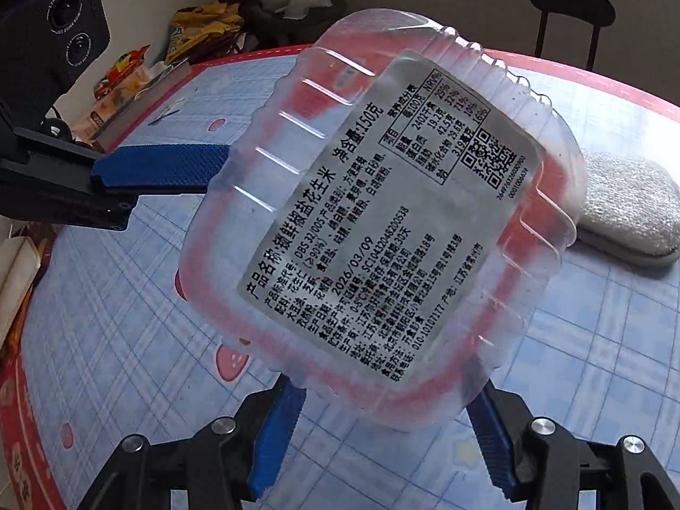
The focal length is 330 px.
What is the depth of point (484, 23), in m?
0.79
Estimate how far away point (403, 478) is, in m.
0.13
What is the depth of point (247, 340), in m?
0.08
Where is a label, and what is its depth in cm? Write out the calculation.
Position in the image: (384, 234)
Opposite edges: (313, 163), (474, 275)
Apparent span = √((474 - 313)² + (275 - 163)²) = 196 px
Real span ≈ 4.8 cm
Distance = focal length × real span / apparent span = 330 × 4.8 / 196 = 8.1 cm
